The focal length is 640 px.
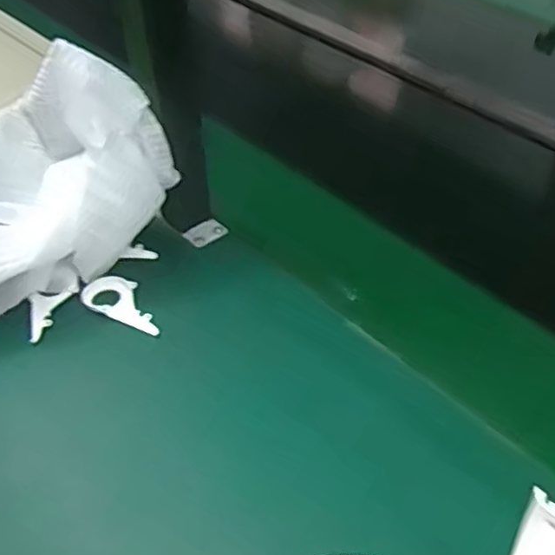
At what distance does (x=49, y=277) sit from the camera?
2.025 ft

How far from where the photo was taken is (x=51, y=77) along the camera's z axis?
1.945 ft

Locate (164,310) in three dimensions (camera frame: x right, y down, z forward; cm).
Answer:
(-10.7, 3.3, 60.7)

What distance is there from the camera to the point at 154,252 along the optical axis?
2.232 ft

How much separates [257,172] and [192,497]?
0.36 metres

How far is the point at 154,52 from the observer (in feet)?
1.89

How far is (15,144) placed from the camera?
2.171 ft

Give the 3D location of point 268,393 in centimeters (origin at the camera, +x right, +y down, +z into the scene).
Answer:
(-0.9, 11.4, 60.8)

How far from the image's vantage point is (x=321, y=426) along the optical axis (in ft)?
2.04

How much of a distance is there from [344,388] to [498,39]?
5.729 feet

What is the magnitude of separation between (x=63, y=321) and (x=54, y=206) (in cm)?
10.5

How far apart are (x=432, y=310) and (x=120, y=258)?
1.030 feet

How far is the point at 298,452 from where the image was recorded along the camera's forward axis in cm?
61.8

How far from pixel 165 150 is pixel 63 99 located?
0.312ft

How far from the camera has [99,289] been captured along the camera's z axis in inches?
24.79

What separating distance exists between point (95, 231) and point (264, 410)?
0.23 m

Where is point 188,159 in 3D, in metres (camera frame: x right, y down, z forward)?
(-0.086, -0.109, 0.645)

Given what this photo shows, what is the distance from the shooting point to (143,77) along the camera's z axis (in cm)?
59.6
